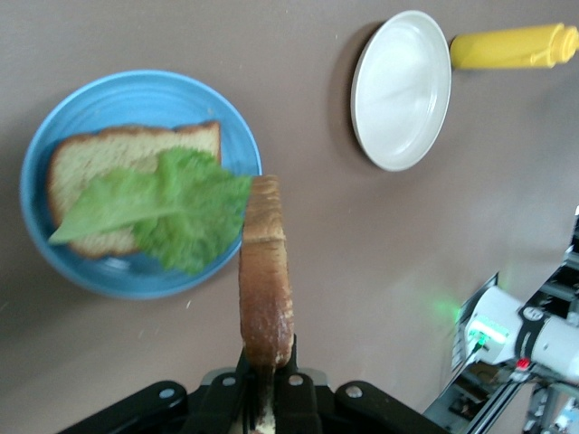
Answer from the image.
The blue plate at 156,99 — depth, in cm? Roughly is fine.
About 30 cm.

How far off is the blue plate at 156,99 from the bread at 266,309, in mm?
About 254 mm.

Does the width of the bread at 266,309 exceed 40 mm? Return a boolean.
False

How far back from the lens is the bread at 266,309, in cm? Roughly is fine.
About 12 cm.

